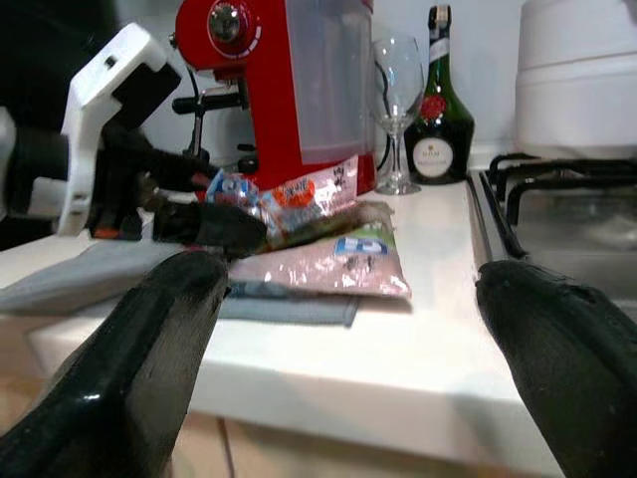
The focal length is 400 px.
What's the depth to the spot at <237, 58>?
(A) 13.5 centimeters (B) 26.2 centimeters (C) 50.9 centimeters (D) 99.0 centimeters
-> (C) 50.9 centimeters
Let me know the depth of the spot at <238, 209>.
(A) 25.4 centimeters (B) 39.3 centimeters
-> (A) 25.4 centimeters
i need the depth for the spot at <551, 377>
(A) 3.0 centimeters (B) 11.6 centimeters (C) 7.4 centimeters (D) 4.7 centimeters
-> (C) 7.4 centimeters
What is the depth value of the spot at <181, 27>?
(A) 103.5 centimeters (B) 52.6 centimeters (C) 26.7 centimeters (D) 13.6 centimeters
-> (B) 52.6 centimeters
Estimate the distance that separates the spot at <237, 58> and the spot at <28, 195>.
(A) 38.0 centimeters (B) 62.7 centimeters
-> (A) 38.0 centimeters
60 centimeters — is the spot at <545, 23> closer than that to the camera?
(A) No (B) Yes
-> (B) Yes
